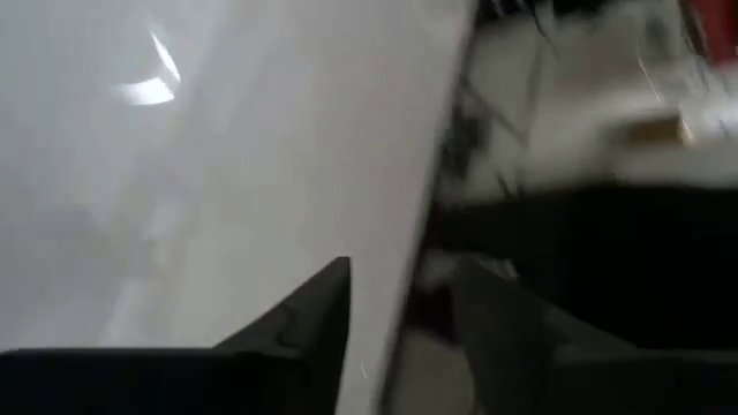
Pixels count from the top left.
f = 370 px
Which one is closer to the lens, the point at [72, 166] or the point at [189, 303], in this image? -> point at [72, 166]
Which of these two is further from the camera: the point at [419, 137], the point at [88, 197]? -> point at [419, 137]
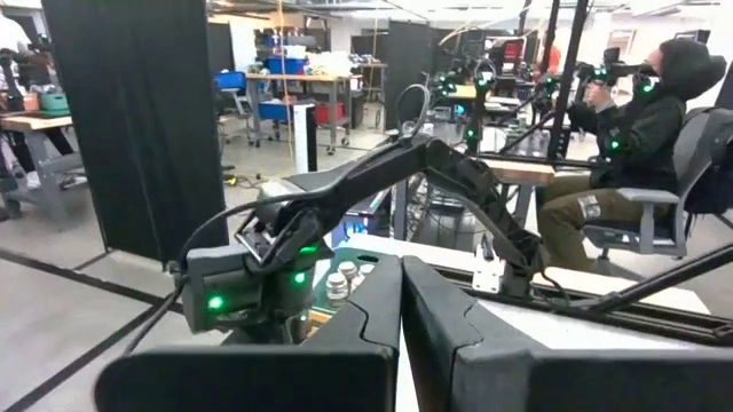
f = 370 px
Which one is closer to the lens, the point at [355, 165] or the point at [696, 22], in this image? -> point at [355, 165]
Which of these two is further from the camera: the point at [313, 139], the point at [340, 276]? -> point at [313, 139]
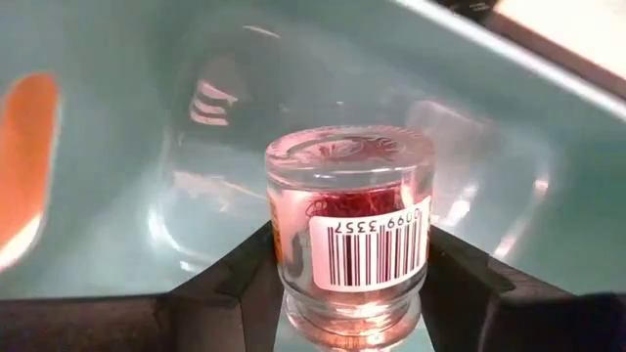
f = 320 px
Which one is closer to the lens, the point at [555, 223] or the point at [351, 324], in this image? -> point at [351, 324]
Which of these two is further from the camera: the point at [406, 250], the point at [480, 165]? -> point at [480, 165]
